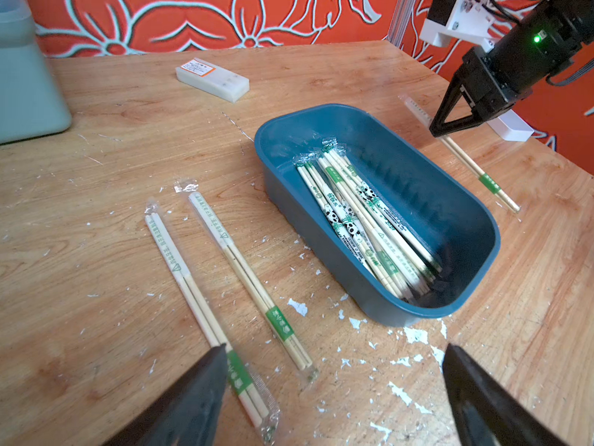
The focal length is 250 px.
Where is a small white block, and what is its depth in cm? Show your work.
Position in the image: (206, 76)
Endpoints: (180, 66), (245, 92)
Span in the image = √((245 − 180)² + (92 − 66)²) = 70 px
True span ≈ 10.2 cm
Depth = focal length × true span ÷ span in the image = 250 × 10.2 ÷ 70 = 36.4 cm
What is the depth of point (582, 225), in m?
0.397
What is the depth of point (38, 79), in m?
0.233
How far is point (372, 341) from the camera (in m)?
0.220
